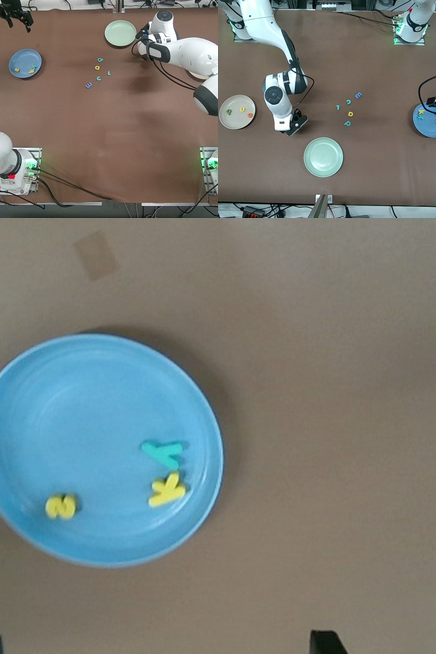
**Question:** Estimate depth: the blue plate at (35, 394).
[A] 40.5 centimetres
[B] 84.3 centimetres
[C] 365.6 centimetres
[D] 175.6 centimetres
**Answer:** [A] 40.5 centimetres

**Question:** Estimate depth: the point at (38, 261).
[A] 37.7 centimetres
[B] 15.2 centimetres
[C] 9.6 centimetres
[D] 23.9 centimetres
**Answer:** [A] 37.7 centimetres

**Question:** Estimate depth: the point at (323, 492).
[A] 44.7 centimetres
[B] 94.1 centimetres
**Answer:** [A] 44.7 centimetres

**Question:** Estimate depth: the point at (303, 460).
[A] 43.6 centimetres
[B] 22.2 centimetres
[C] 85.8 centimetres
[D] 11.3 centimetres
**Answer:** [A] 43.6 centimetres

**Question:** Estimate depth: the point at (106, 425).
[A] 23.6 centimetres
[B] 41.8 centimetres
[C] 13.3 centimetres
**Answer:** [B] 41.8 centimetres

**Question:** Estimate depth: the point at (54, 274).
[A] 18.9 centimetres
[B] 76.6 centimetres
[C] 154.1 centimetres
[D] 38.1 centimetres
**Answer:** [D] 38.1 centimetres

